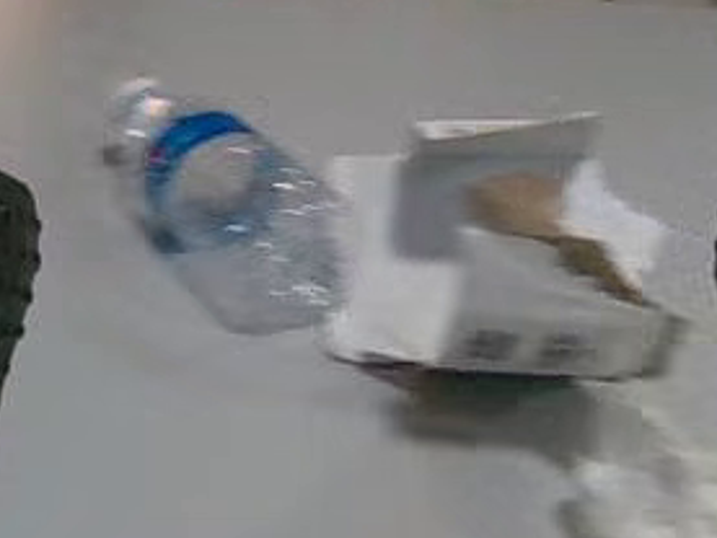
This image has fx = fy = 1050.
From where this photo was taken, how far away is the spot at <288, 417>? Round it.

The camera is separated from the spot at <288, 417> by 33 cm.

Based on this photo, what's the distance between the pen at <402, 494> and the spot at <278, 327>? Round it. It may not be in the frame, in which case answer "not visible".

not visible

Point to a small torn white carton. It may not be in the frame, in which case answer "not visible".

<506, 267>

